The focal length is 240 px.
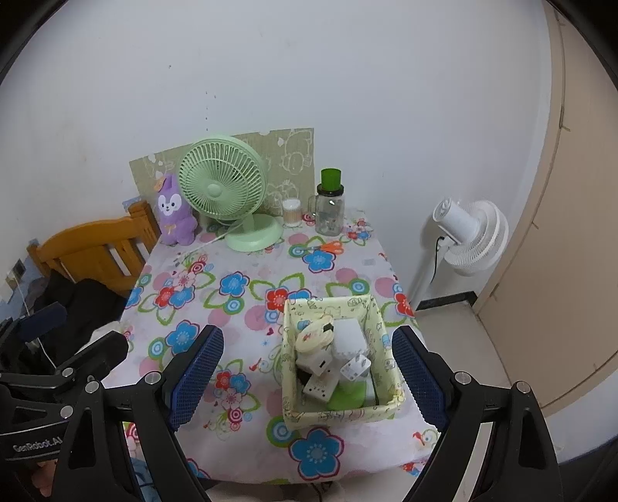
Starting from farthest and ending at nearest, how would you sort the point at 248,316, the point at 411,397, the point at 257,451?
the point at 248,316 → the point at 411,397 → the point at 257,451

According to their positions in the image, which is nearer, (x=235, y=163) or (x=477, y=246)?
(x=235, y=163)

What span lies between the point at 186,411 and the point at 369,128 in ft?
2.421

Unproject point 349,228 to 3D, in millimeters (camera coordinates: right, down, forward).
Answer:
(128, -106, 702)

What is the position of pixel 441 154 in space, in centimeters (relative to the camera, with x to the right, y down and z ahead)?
(46.1, -37.7, 66.0)

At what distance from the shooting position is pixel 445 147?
64.3 cm

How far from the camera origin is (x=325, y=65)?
467 millimetres

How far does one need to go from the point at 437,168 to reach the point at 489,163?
27.1cm

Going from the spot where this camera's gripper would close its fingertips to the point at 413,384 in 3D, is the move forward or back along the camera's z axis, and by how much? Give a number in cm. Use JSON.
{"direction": "back", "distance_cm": 4.4}

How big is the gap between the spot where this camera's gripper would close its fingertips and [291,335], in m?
0.261

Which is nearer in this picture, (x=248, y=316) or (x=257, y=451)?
(x=257, y=451)

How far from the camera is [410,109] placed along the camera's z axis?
21.97 inches

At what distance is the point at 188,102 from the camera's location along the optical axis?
1.587 feet

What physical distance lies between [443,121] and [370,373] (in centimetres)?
76.4

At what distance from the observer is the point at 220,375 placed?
385 millimetres

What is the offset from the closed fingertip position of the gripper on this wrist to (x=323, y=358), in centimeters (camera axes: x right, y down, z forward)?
(2.4, 10.9, 21.8)

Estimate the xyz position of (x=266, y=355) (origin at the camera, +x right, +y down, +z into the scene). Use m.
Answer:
(-0.075, 0.171, 0.417)

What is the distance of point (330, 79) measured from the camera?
496mm

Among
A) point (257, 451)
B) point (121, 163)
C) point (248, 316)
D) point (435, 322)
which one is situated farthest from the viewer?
point (435, 322)

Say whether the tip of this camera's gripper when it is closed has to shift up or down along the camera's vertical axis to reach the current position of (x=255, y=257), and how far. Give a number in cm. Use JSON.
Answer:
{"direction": "up", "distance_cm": 5.5}

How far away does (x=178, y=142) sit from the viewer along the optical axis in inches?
22.01

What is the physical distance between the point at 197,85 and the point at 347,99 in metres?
0.418

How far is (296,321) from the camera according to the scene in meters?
0.417

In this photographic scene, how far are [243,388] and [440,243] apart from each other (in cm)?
73.7

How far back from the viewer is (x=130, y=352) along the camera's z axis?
40.1cm

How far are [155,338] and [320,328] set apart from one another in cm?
37.0

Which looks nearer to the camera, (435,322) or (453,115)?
(453,115)
